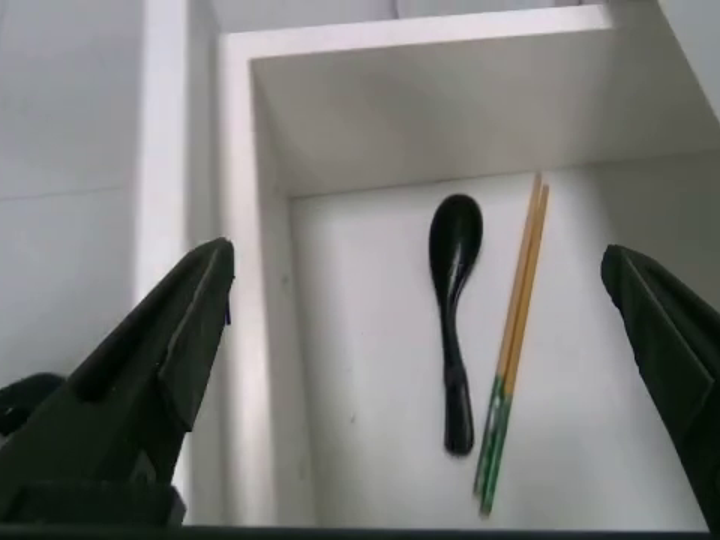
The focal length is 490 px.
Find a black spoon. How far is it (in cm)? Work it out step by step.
Position in the image: (453, 300)
Edges: (456, 194), (456, 455)
Size in pixels = 455 − 194 = 261 px
Real size ≈ 17.5 cm
Distance from the camera = focal length × real size ÷ size in pixels = 490 × 17.5 ÷ 261 = 32.9 cm
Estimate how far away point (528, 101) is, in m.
0.31
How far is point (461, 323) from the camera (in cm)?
33.5
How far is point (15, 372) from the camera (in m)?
0.71
